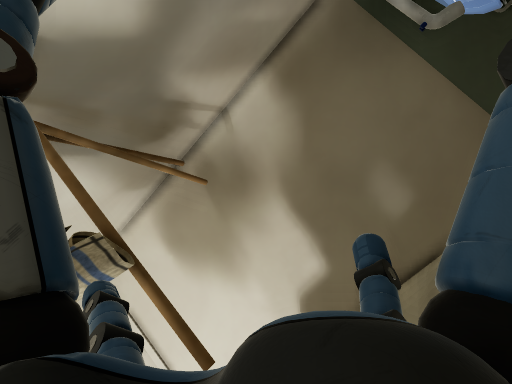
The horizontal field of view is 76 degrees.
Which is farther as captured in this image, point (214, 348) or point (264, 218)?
point (214, 348)

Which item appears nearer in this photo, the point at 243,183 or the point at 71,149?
the point at 71,149

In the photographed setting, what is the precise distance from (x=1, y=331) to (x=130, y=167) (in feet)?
3.320

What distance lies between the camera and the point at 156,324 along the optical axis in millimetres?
1260

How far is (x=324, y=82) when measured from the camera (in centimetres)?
99.2

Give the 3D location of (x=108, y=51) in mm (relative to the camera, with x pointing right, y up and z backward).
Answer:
(-283, 270, -627)

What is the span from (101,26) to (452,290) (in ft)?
2.230

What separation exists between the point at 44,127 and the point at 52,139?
0.051 meters

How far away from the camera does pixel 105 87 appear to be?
0.689 metres

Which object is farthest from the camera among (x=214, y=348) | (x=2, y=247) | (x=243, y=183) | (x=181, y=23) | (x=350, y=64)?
(x=214, y=348)

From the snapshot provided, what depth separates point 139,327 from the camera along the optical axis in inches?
50.54

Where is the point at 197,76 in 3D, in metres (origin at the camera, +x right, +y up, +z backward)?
(-0.157, 0.310, -0.878)

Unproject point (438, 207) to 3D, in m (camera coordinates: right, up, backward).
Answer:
(0.503, -0.043, -0.900)

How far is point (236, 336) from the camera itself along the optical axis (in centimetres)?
114.0

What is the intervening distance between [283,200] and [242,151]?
216mm

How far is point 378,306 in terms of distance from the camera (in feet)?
0.551

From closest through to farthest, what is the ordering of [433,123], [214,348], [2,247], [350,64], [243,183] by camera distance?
[2,247], [433,123], [350,64], [243,183], [214,348]

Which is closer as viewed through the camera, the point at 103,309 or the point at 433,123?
the point at 103,309

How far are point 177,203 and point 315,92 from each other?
2.027ft

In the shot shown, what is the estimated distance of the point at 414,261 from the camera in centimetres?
92.8

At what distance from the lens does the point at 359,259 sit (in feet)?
0.680

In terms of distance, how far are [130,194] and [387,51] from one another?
3.029 ft

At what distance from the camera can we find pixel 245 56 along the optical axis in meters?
0.963
